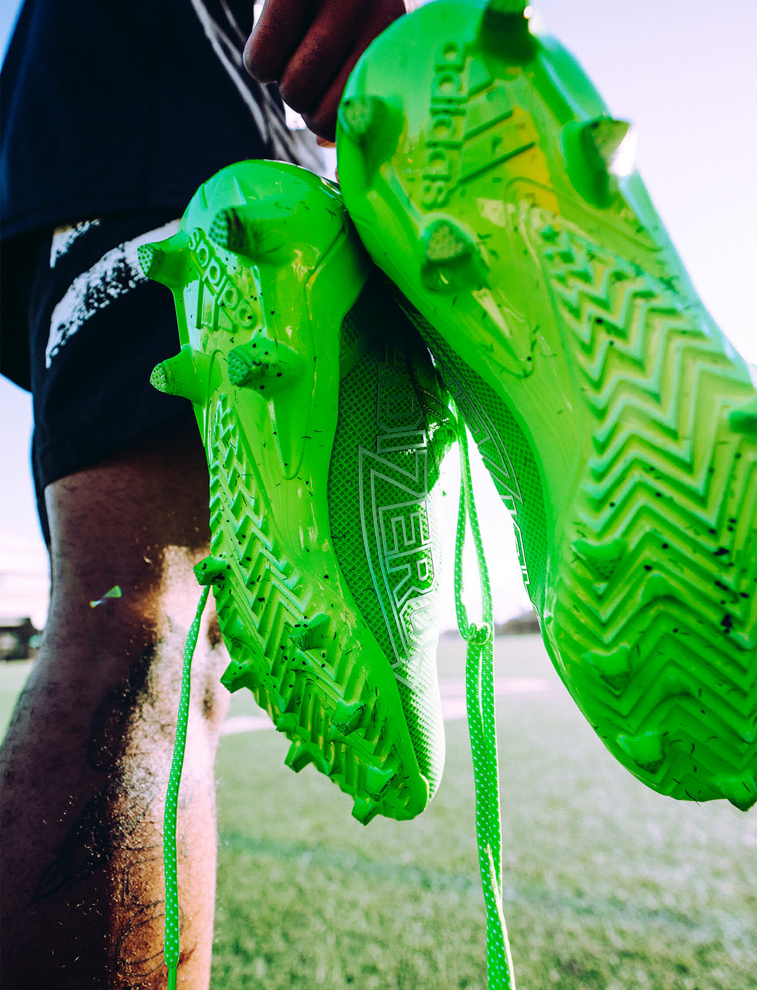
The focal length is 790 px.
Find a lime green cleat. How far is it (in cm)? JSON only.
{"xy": [312, 478], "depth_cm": 32.4}
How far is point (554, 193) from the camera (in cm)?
27.0
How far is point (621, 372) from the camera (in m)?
0.26
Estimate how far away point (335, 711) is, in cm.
29.9
